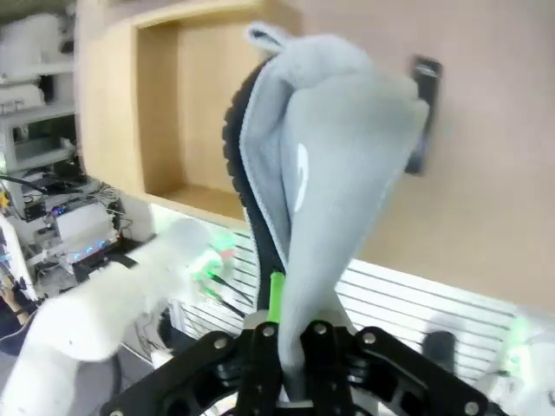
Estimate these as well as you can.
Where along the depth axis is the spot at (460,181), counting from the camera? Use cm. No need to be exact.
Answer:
30 cm
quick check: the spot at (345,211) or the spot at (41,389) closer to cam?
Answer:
the spot at (345,211)
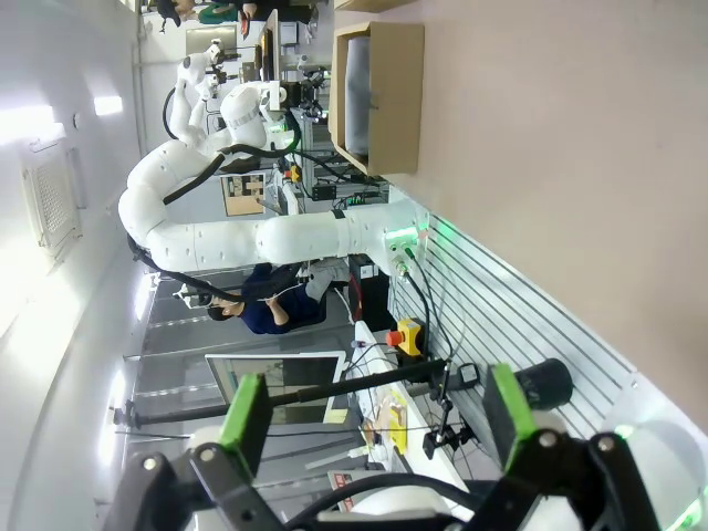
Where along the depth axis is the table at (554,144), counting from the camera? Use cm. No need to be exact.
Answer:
34 cm
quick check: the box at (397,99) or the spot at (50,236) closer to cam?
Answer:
the box at (397,99)
